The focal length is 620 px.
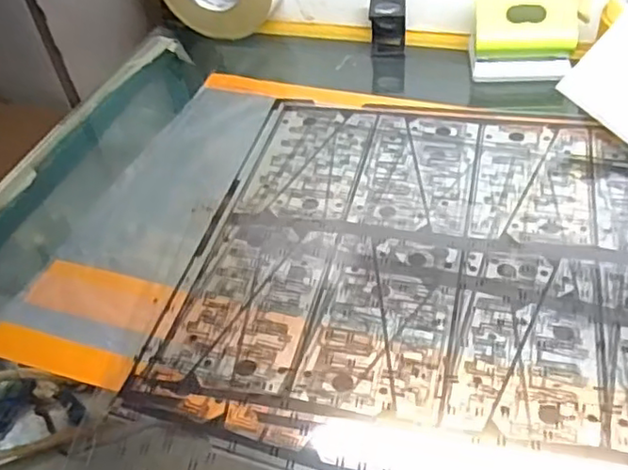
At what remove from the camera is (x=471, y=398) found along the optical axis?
37.6 cm

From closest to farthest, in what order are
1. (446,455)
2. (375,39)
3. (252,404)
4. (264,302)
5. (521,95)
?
(446,455), (252,404), (264,302), (521,95), (375,39)

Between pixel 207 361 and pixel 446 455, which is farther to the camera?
pixel 207 361

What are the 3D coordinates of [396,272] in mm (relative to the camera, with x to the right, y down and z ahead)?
(62, 28, 460)

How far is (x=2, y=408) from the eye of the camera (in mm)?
598

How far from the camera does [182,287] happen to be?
0.47m

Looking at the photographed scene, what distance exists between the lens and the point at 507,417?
36.3cm

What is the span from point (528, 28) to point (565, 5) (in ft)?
0.14

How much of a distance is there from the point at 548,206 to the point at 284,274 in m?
0.22

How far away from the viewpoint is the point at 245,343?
428 mm

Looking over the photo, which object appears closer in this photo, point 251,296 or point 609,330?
point 609,330

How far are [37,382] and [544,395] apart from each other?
478 mm

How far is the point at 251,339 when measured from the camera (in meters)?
0.43

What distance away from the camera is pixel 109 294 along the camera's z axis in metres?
0.47

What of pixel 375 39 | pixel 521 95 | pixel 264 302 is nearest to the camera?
pixel 264 302

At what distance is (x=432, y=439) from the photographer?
359 millimetres

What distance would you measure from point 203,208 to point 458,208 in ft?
0.70

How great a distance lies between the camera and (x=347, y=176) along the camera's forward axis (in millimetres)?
552

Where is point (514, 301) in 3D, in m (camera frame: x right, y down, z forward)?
(0.142, 0.047, 0.430)

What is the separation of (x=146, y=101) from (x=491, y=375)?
0.56m

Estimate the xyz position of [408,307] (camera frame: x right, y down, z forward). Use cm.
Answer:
(6.7, 5.2, 43.3)

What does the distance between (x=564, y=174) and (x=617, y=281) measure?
0.411ft

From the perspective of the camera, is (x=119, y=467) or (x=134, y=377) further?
(x=134, y=377)
